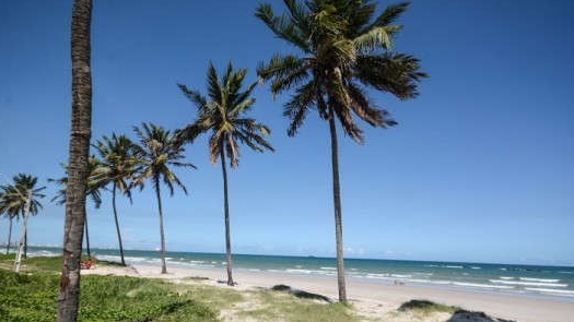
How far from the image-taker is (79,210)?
7028 millimetres

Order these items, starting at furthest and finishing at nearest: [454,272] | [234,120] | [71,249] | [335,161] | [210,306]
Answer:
[454,272]
[234,120]
[335,161]
[210,306]
[71,249]

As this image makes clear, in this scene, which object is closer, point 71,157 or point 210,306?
point 71,157

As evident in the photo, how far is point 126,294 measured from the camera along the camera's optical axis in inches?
556

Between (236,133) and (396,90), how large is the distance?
9679mm

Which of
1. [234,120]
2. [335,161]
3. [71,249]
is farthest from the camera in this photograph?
[234,120]

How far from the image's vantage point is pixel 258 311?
11.2 metres

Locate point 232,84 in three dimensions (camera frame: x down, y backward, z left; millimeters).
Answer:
(-4280, -20412, 3037)

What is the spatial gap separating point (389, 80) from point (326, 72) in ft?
7.84

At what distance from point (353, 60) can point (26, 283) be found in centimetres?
1613

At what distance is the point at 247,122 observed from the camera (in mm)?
20232

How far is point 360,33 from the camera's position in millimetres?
13599

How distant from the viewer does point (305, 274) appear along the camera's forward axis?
168 feet

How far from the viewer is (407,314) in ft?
38.3

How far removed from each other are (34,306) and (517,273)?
3531 inches

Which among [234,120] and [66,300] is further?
[234,120]

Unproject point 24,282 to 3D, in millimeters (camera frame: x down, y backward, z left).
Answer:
(5141, -15617, 11106)

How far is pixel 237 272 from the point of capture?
1970 inches

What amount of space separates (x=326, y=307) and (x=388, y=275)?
47.1 m

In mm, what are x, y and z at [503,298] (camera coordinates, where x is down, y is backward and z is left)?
(10306, -26742, -16224)

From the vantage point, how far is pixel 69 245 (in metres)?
6.85

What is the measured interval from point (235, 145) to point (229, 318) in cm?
1110

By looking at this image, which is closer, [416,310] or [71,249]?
[71,249]
